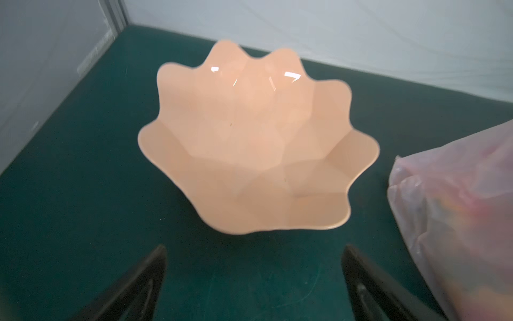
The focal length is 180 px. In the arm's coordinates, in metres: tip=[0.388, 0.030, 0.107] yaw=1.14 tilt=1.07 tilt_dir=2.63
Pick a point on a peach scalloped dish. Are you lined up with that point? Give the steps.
Peach scalloped dish: pixel (258, 139)
Going straight down, the gripper lands at: (238, 273)
Error right in the image ≈ 0.021 m
Error up in the image ≈ 0.150 m
Image right, in the arm's axes = (cos(yaw), sin(yaw)) = (cos(1.14), sin(1.14)) = (0.418, 0.909)
Image up, in the arm's axes = (-sin(yaw), cos(yaw)) = (-0.909, 0.418)
Move = error right · image right + error up · image up = 0.021 · (0.418, 0.909) + 0.150 · (-0.909, 0.418) = (-0.128, 0.082) m
New position = tip + move = (0.388, 0.030) + (-0.128, 0.082) = (0.260, 0.112) m
Length of the move = √((-0.128)² + 0.082²) = 0.152 m
Lined up (within 0.02 m)? 0.152 ≥ 0.02, so no
